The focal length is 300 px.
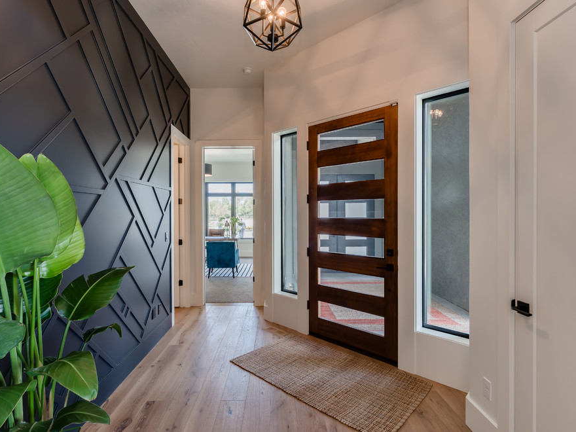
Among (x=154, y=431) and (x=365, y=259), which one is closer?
(x=154, y=431)

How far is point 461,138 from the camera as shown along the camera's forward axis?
7.44 feet

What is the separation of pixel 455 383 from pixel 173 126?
3.58 m

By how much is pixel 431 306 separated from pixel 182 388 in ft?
6.50

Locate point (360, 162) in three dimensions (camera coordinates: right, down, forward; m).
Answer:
(0.65, -0.49, 2.80)

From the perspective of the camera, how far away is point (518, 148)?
1.50 meters

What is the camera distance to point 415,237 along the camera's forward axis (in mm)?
2429

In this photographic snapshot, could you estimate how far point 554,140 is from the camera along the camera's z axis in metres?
1.30

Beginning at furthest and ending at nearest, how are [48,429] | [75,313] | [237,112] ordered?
[237,112] > [75,313] > [48,429]

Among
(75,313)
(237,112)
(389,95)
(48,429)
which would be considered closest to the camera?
(48,429)

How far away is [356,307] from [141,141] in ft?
8.00

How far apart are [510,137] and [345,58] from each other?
1.78 metres

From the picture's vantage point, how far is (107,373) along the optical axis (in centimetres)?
204

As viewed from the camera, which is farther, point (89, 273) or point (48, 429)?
point (89, 273)

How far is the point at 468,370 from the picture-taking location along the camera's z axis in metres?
2.07

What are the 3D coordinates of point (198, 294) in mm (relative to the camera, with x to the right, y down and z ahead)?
(-1258, 1096, 4158)

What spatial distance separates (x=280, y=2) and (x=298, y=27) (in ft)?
0.59

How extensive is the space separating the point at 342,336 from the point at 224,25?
3112mm

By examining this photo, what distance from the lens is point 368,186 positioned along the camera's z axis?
273cm

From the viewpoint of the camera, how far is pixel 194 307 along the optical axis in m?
4.11

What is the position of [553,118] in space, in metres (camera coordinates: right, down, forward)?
(1.08, -0.40, 1.30)

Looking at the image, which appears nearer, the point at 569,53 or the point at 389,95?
the point at 569,53

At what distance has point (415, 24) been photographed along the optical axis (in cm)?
238
